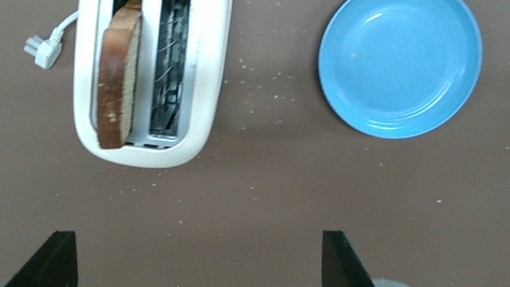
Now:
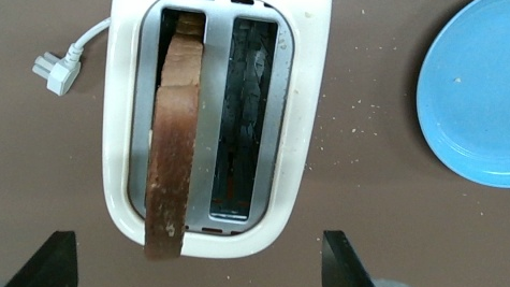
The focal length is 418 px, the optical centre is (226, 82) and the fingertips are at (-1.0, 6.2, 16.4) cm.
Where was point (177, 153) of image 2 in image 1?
[116, 66]
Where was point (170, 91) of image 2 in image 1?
[112, 31]
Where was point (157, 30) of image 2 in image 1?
[111, 4]
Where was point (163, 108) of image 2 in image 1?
[107, 38]
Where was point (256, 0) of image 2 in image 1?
out of view
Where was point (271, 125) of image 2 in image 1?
[189, 68]
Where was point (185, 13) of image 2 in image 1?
out of view
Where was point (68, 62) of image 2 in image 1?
[51, 42]
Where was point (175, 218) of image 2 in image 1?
[115, 108]
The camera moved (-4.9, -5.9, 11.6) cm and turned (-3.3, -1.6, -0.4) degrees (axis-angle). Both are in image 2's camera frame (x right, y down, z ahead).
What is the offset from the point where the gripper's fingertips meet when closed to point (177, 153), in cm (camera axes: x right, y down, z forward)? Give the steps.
Match in image 1: (116, 66)
Lens distortion: small
With the camera's turn undone = (116, 66) rotated by (3.3, 1.6, 0.4) degrees = (128, 41)
Disparity in y = 41 - 153 = -112 px
Pixels from centre = 41 - 82 = -41 px
Depth = (focal length * move down - pixels from centre * move ahead) / disparity = (418 * (-5.9) - (-41) * 11.6) / (-112) = (-2466.2 - (-475.6)) / (-112) = -1990.6 / (-112) = 17.8 cm
Right of the camera = (x - centre x) * depth / focal length = (177 - 226) * 17.8 / 418 = -2.1 cm
Down from the camera = (y - centre y) * depth / focal length = (153 - 82) * 17.8 / 418 = 3.0 cm
From the fingertips = (right, down, depth) - fingertips = (-2.1, 3.0, 17.8) - (-1.0, 6.2, 16.4) = (-1.1, -3.2, 1.4) cm
Between the fingers? no
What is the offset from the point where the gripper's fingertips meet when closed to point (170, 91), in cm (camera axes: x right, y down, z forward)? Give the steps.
Match in image 1: (112, 31)
Lens distortion: small
With the camera's turn undone = (112, 31) rotated by (3.3, 1.6, 0.4) degrees = (124, 6)
Disparity in y = 6 - 91 = -85 px
Pixels from centre = 6 - 82 = -76 px
Depth = (focal length * move down - pixels from centre * move ahead) / disparity = (418 * (-5.9) - (-76) * 11.6) / (-85) = (-2466.2 - (-881.6)) / (-85) = -1584.6 / (-85) = 18.6 cm
Right of the camera = (x - centre x) * depth / focal length = (170 - 226) * 18.6 / 418 = -2.5 cm
Down from the camera = (y - centre y) * depth / focal length = (91 - 82) * 18.6 / 418 = 0.4 cm
From the fingertips = (right, down, depth) - fingertips = (-2.5, 0.4, 18.6) - (-1.0, 6.2, 16.4) = (-1.5, -5.8, 2.2) cm
Between the fingers? no
